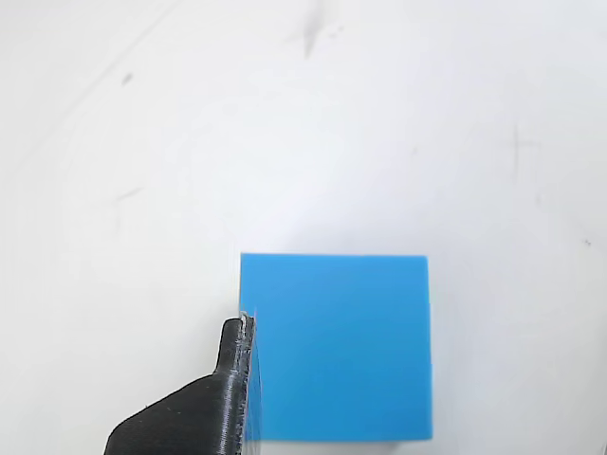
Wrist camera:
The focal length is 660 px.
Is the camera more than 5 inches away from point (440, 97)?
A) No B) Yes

B

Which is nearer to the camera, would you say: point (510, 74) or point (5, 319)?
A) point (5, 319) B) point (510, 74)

A

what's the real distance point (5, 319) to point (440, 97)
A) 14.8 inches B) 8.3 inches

B

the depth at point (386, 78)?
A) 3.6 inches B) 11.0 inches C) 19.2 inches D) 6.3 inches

B

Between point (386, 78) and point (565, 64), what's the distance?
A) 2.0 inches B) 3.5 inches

B

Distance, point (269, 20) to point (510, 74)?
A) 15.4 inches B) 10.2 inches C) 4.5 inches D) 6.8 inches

C

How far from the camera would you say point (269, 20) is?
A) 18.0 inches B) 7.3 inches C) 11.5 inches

C

